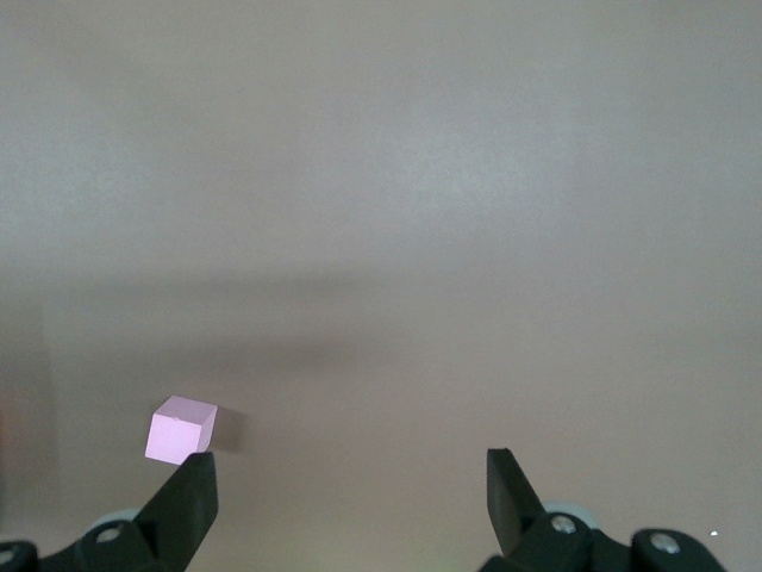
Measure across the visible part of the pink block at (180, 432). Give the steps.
Real span ≈ 8.0 cm
Endpoints: (173, 462), (188, 399)
Apparent span = √((188 − 173)² + (462 − 399)²) = 65 px
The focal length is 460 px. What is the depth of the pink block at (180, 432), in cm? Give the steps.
Depth = focal length × real span / apparent span = 460 × 8.0 / 65 = 56.6 cm
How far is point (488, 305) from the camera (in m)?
0.602
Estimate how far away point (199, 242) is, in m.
0.590
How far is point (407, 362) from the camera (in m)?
0.616
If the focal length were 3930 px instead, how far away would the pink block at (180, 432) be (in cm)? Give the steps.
Depth = focal length × real span / apparent span = 3930 × 8.0 / 65 = 483.7 cm
